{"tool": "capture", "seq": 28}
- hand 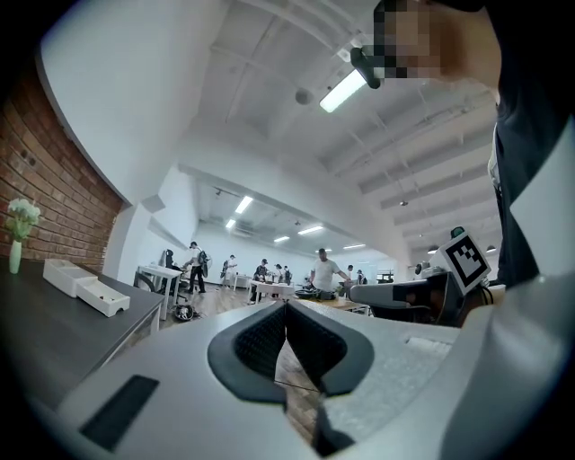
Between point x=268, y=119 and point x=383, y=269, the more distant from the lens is point x=383, y=269.
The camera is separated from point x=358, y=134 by 1.89m.
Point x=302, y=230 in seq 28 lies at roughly 5.35m from the camera.
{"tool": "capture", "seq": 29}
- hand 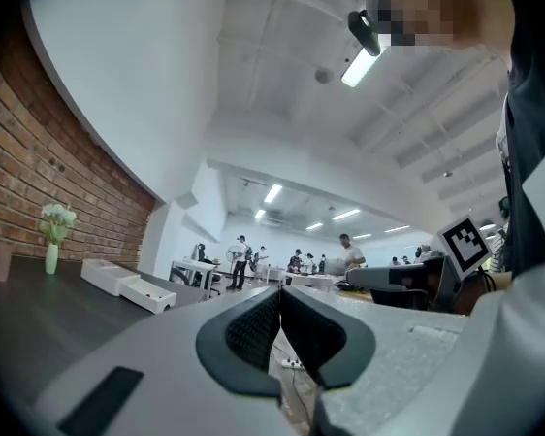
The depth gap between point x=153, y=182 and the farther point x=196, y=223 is 1.54m.
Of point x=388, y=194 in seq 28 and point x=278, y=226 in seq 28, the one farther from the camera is point x=278, y=226 in seq 28.
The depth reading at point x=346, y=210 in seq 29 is 4.55m.
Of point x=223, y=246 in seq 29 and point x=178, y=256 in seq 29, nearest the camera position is point x=178, y=256 in seq 29.
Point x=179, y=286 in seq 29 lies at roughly 0.93m from the camera.
